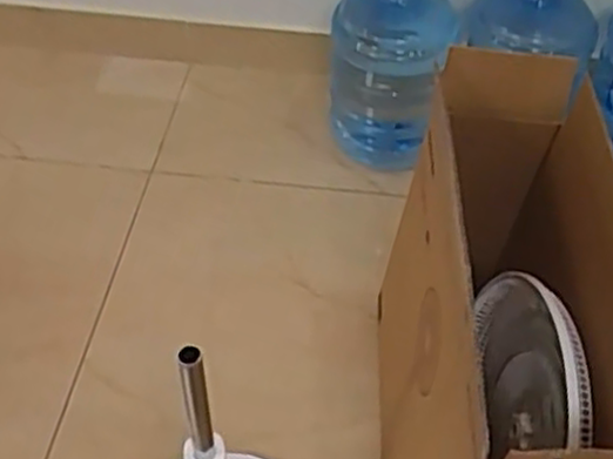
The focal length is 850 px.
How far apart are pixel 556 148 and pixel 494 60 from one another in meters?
0.20

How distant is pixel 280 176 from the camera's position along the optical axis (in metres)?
2.00

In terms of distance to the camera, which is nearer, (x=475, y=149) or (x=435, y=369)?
(x=435, y=369)

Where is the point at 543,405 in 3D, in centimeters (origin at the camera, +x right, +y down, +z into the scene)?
(33.8, 25.1, 122.2)

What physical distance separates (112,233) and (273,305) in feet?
1.28

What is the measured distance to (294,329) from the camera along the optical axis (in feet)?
5.76

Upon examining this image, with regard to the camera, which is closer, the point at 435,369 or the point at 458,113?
the point at 435,369

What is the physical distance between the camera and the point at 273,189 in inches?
73.36

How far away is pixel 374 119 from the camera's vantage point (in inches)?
68.95

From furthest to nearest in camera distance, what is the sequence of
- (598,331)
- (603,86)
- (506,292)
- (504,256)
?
(603,86)
(504,256)
(506,292)
(598,331)

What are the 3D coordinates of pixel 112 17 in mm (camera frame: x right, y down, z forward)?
(-477, -522, 2095)

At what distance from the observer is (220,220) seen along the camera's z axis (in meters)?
1.89

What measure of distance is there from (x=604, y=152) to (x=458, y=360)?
0.46 metres

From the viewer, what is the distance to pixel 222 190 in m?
1.87

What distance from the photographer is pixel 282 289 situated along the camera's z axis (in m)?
1.76

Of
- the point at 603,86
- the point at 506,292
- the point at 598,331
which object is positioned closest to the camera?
the point at 598,331

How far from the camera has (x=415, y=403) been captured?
4.005 feet

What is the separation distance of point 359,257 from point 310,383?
278 mm

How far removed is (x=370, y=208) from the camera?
185.3 centimetres

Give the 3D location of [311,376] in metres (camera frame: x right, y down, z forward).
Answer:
(0.011, 0.291, 1.726)

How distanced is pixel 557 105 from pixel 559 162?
0.14 m

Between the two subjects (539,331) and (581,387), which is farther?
(539,331)

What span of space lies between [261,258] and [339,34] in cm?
49.3
